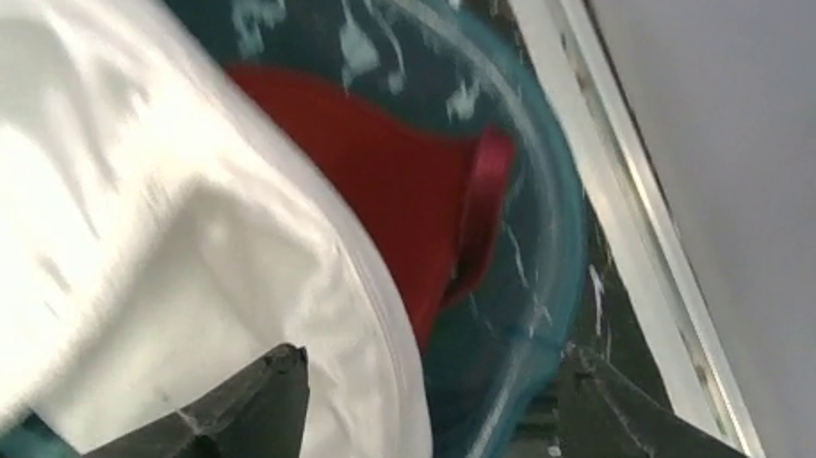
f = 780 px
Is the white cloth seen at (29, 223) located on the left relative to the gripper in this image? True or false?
true
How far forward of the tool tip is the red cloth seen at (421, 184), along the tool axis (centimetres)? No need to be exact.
11 centimetres
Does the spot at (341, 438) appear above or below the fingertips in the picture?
below
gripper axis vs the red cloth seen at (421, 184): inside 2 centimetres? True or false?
false
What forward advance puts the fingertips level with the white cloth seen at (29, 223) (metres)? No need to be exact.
0.04 metres
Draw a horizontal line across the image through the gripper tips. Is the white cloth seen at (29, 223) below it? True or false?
false
